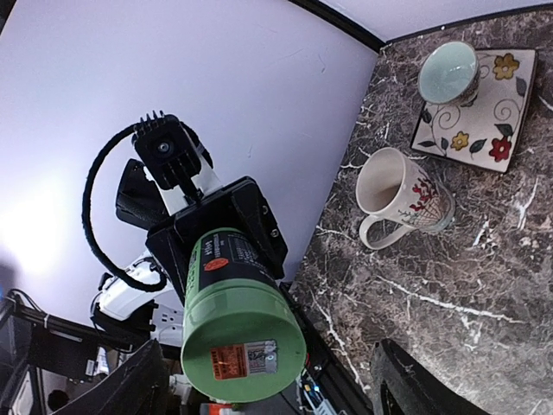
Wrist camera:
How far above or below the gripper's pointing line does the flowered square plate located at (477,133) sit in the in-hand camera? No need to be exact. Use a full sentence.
The end-effector-frame vertical offset from the gripper line to the flowered square plate located at (477,133) comes out to 3 centimetres up.
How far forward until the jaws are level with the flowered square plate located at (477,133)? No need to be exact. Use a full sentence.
The along-axis distance from the fingertips to the flowered square plate located at (477,133) works out to 31 centimetres.
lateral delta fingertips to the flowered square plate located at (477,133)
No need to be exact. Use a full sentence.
Taken left-right from the claw, the flowered square plate located at (477,133) is located 31 centimetres right.
